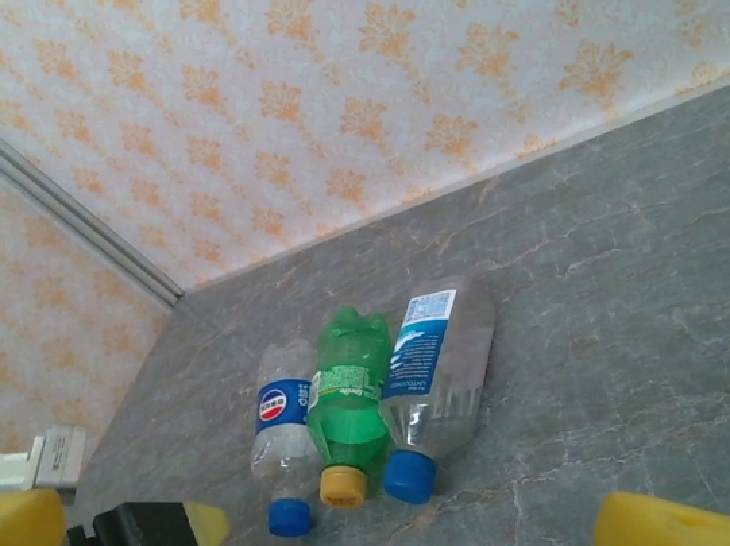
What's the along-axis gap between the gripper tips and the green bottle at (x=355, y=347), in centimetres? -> 28.4 cm.
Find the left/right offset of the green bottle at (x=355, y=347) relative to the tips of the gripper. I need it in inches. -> Right 0.8 in.
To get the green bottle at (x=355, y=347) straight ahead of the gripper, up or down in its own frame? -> Down.
